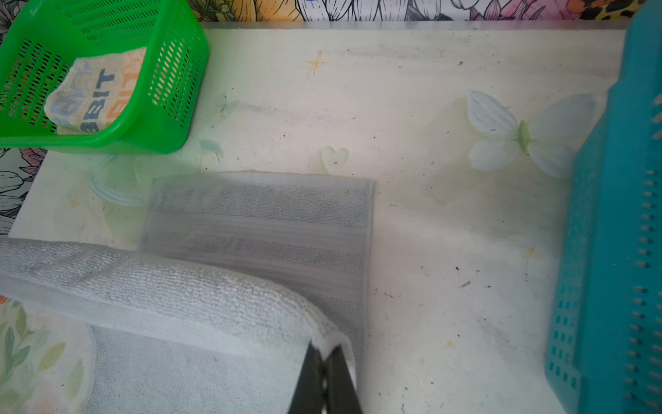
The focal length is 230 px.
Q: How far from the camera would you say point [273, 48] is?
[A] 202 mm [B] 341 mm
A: [B] 341 mm
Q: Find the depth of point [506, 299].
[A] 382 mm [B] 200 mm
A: [B] 200 mm
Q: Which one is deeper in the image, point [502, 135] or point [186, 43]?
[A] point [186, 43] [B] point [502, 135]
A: [A] point [186, 43]
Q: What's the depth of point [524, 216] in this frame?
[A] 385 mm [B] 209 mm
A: [B] 209 mm
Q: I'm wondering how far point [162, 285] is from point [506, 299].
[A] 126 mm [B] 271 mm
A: [B] 271 mm
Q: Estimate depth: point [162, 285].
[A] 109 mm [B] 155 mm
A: [B] 155 mm
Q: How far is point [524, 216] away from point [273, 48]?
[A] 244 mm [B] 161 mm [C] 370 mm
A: [C] 370 mm
